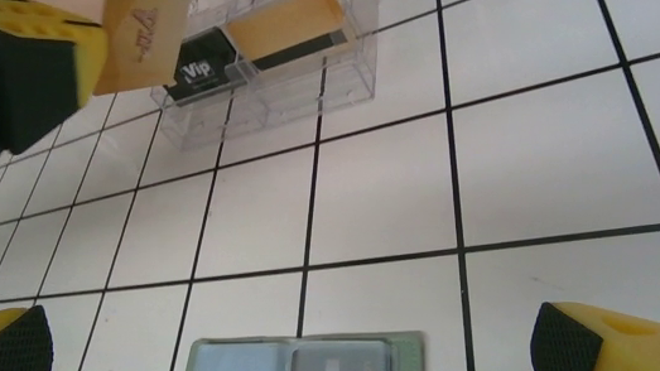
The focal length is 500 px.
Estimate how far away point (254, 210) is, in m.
0.38
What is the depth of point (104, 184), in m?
0.52
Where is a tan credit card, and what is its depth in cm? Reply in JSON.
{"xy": [147, 18], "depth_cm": 25.0}
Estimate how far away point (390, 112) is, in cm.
35.5
